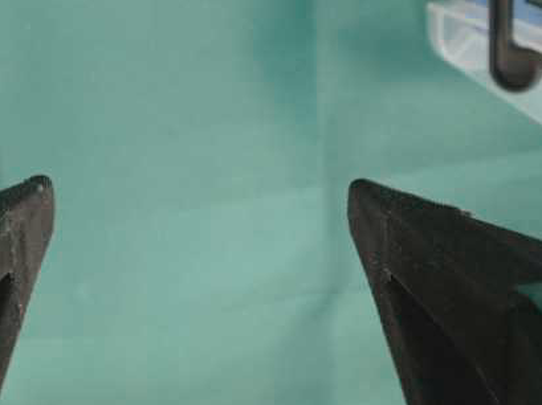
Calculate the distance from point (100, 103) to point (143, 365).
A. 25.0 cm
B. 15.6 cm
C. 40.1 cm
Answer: B
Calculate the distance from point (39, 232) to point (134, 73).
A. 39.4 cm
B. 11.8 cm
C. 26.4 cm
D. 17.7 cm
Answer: C
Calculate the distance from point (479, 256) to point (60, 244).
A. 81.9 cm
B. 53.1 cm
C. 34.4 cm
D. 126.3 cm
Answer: C
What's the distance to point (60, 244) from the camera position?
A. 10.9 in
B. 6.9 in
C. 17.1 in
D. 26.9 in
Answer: C
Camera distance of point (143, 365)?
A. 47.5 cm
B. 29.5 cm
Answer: A
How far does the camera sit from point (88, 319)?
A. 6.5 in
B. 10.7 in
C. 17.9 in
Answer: C
